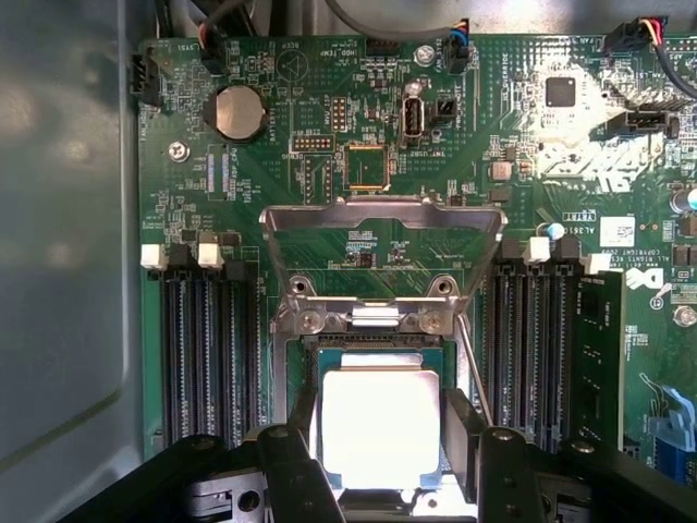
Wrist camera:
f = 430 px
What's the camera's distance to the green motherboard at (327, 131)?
approx. 16.5 cm
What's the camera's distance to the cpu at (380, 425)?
approx. 14.2 cm
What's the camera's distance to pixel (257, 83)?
approx. 16.5 cm
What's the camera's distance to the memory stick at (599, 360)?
approx. 14.4 cm
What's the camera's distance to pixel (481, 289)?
approx. 16.4 cm
